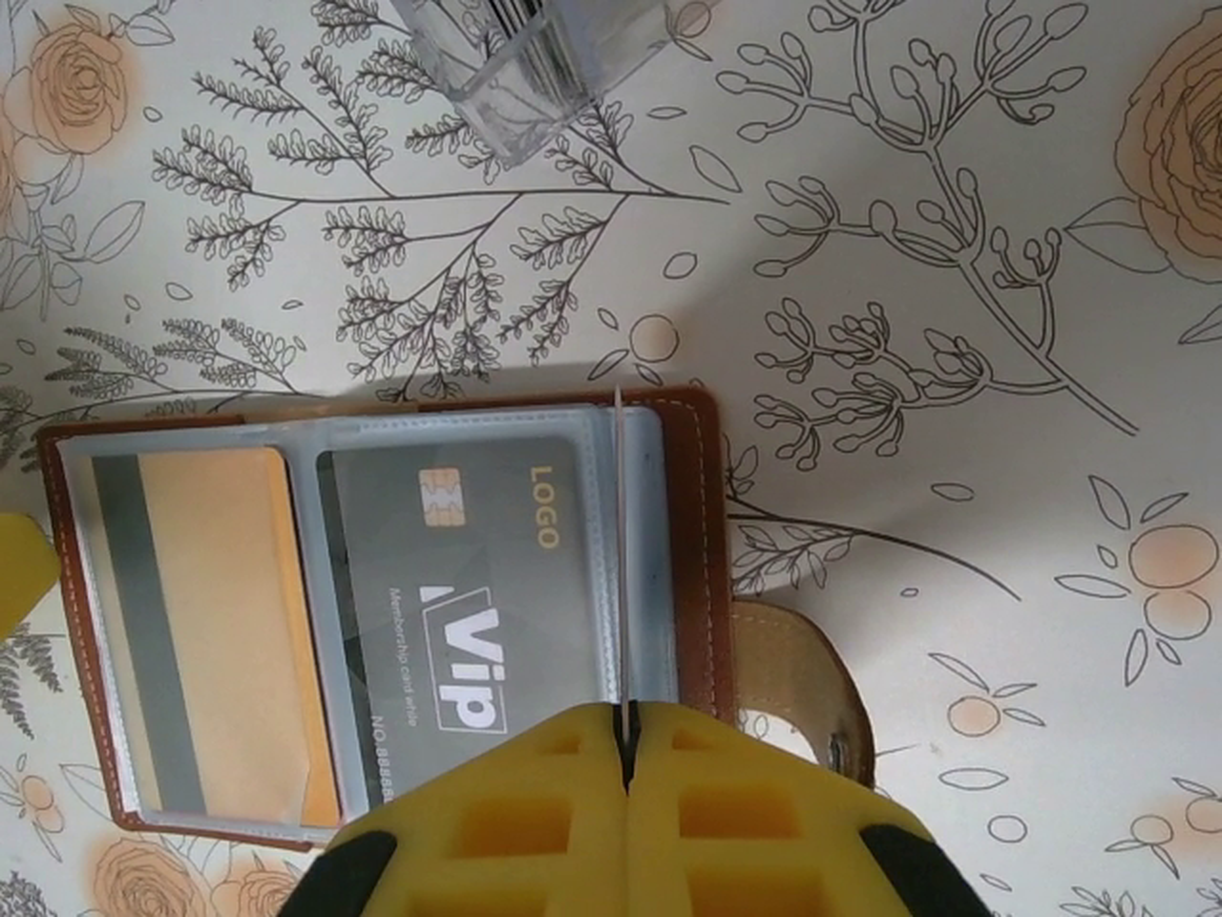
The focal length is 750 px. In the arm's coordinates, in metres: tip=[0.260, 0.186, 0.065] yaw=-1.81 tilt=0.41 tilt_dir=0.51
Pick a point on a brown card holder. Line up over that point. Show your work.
Brown card holder: at (697, 554)
Spot straight below the gripper: (693, 618)
Offset right in the picture ≈ 0.000 m
Offset up in the picture ≈ 0.011 m
Picture right, in the arm's axes = (cos(yaw), sin(yaw)) = (cos(-1.81), sin(-1.81)) = (-0.237, -0.972)
Picture up, in the arm's axes = (-sin(yaw), cos(yaw)) = (0.972, -0.237)
Move = offset right × picture right + offset up × picture up = 0.000 × (-0.237, -0.972) + 0.011 × (0.972, -0.237) = (0.011, -0.003) m
New position = tip + move = (0.260, 0.186) + (0.011, -0.003) = (0.271, 0.183) m
Distance to move = √(0.011² + (-0.003)²) = 0.011 m
Lined up before moving (within 0.02 m)? 0.011 < 0.02, so yes
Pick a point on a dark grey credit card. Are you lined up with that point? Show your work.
Dark grey credit card: at (468, 595)
Spot straight below the gripper: (693, 618)
Offset right in the picture ≈ -0.042 m
Offset up in the picture ≈ 0.003 m
Picture right, in the arm's axes = (cos(yaw), sin(yaw)) = (cos(-1.81), sin(-1.81)) = (-0.237, -0.972)
Picture up, in the arm's axes = (-sin(yaw), cos(yaw)) = (0.972, -0.237)
Move = offset right × picture right + offset up × picture up = -0.042 × (-0.237, -0.972) + 0.003 × (0.972, -0.237) = (0.013, 0.040) m
New position = tip + move = (0.260, 0.186) + (0.013, 0.040) = (0.273, 0.226) m
Distance to move = √(0.013² + 0.040²) = 0.042 m
Lined up (within 0.02 m)? 0.042 ≥ 0.02, so no
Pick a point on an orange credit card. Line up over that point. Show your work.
Orange credit card: at (220, 612)
Spot straight below the gripper: (693, 618)
Offset right in the picture ≈ -0.102 m
Offset up in the picture ≈ -0.006 m
Picture right, in the arm's axes = (cos(yaw), sin(yaw)) = (cos(-1.81), sin(-1.81)) = (-0.237, -0.972)
Picture up, in the arm's axes = (-sin(yaw), cos(yaw)) = (0.972, -0.237)
Move = offset right × picture right + offset up × picture up = -0.102 × (-0.237, -0.972) + (-0.006) × (0.972, -0.237) = (0.018, 0.101) m
New position = tip + move = (0.260, 0.186) + (0.018, 0.101) = (0.278, 0.287) m
Distance to move = √(0.018² + 0.101²) = 0.103 m
Lined up before moving (within 0.02 m)? 0.103 ≥ 0.02, so no
